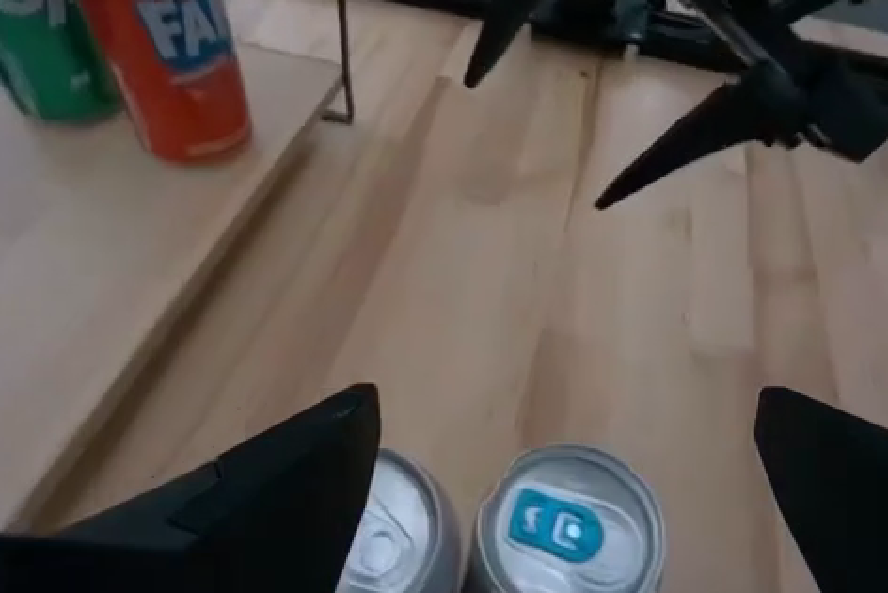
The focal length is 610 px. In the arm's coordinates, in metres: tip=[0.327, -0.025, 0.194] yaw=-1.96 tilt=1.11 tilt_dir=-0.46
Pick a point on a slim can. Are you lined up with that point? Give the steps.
Slim can: pixel (567, 558)
Where the gripper would land if lowered straight down: (522, 564)
Offset right in the picture ≈ 0.012 m
Offset up in the picture ≈ 0.002 m
Picture right, in the arm's axes = (cos(yaw), sin(yaw)) = (cos(-1.96), sin(-1.96)) = (-0.379, -0.925)
Picture up, in the arm's axes = (-sin(yaw), cos(yaw)) = (0.925, -0.379)
Move = offset right * picture right + offset up * picture up = 0.012 * (-0.379, -0.925) + 0.002 * (0.925, -0.379) = (-0.003, -0.012) m
New position = tip + move = (0.327, -0.025) + (-0.003, -0.012) = (0.324, -0.037) m
Distance to move = sqrt((-0.003)^2 + (-0.012)^2) = 0.012 m
Lined up (within 0.02 m)? 0.012 < 0.02, so yes
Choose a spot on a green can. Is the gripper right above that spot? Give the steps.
Green can: pixel (15, 0)
Where the gripper would land if lowered straight down: (522, 564)
Offset right in the picture ≈ -0.262 m
Offset up in the picture ≈ 0.268 m
Picture right, in the arm's axes = (cos(yaw), sin(yaw)) = (cos(-1.96), sin(-1.96)) = (-0.379, -0.925)
Picture up, in the arm's axes = (-sin(yaw), cos(yaw)) = (0.925, -0.379)
Move = offset right * picture right + offset up * picture up = -0.262 * (-0.379, -0.925) + 0.268 * (0.925, -0.379) = (0.347, 0.141) m
New position = tip + move = (0.327, -0.025) + (0.347, 0.141) = (0.674, 0.116) m
Distance to move = sqrt(0.347^2 + 0.141^2) = 0.375 m
Lined up (within 0.02 m)? 0.375 >= 0.02, so no
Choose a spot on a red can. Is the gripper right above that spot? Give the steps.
Red can: pixel (153, 10)
Where the gripper would land if lowered straight down: (522, 564)
Offset right in the picture ≈ -0.181 m
Offset up in the picture ≈ 0.243 m
Picture right, in the arm's axes = (cos(yaw), sin(yaw)) = (cos(-1.96), sin(-1.96)) = (-0.379, -0.925)
Picture up, in the arm's axes = (-sin(yaw), cos(yaw)) = (0.925, -0.379)
Move = offset right * picture right + offset up * picture up = -0.181 * (-0.379, -0.925) + 0.243 * (0.925, -0.379) = (0.293, 0.075) m
New position = tip + move = (0.327, -0.025) + (0.293, 0.075) = (0.620, 0.050) m
Distance to move = sqrt(0.293^2 + 0.075^2) = 0.302 m
Lined up (within 0.02 m)? 0.302 >= 0.02, so no
